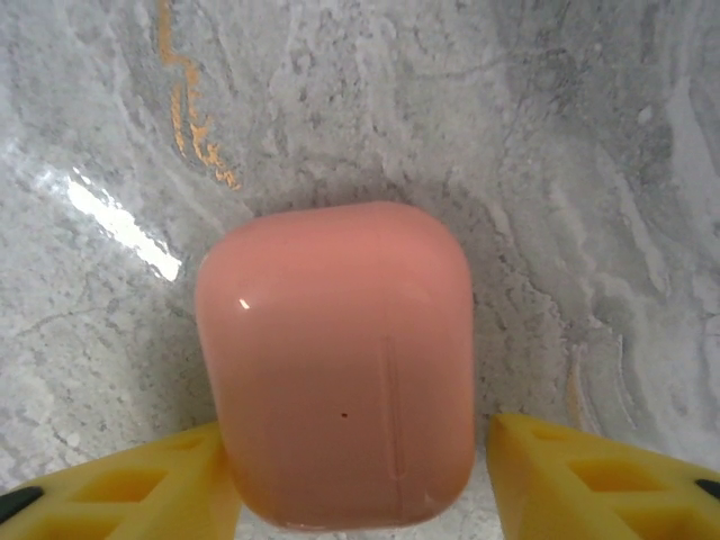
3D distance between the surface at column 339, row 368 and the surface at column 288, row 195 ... 3.2 centimeters
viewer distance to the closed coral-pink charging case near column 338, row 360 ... 6.5 centimeters
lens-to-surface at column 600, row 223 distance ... 8.2 centimeters
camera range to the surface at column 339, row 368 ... 6.5 centimeters
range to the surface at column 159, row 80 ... 7.1 centimeters
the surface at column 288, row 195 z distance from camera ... 7.8 centimeters
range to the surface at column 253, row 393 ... 6.6 centimeters
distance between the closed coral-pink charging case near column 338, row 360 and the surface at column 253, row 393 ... 1.4 centimeters
